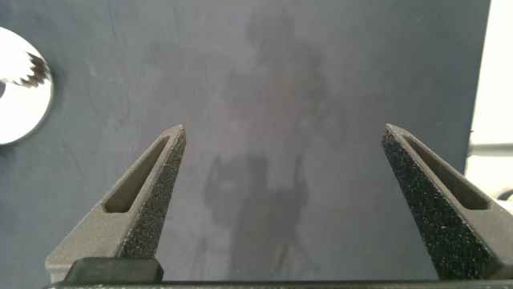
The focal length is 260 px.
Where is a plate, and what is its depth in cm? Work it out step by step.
Position in the image: (16, 112)
Edges: (26, 41), (26, 135)
Size in the image = 135 - 41 = 94 px
Actual size: about 11.5 cm
Depth = focal length * actual size / size in the image = 260 * 11.5 / 94 = 31.8 cm
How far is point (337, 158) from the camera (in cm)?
34.4
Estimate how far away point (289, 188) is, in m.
0.34
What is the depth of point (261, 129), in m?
0.34
